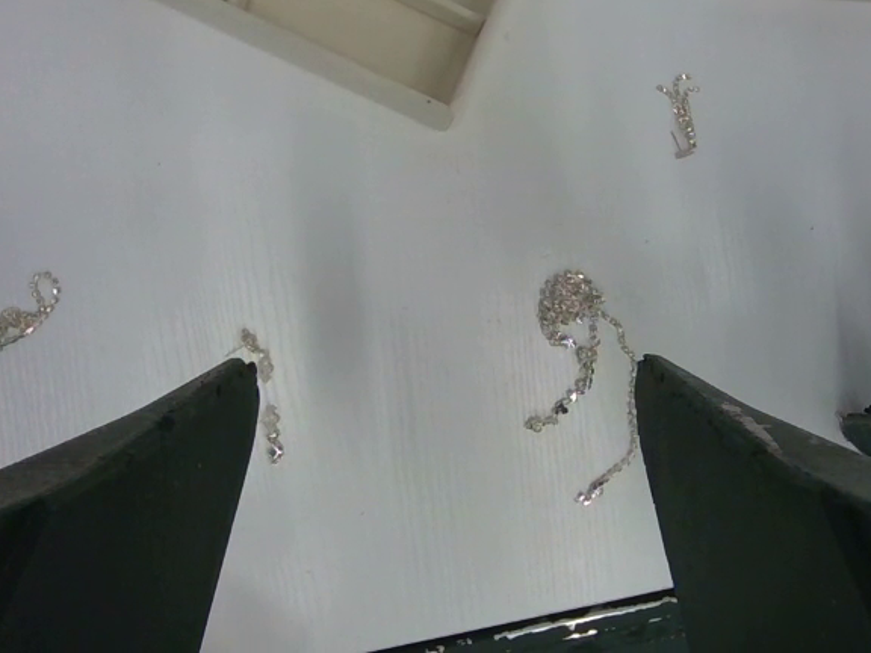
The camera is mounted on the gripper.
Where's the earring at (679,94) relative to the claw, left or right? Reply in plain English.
Right, that's it.
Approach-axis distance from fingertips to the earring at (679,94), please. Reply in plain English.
It's 200 millimeters.
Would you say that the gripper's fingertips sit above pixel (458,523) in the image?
Yes.
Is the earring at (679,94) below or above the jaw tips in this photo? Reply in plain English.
In the photo, the earring at (679,94) is above the jaw tips.
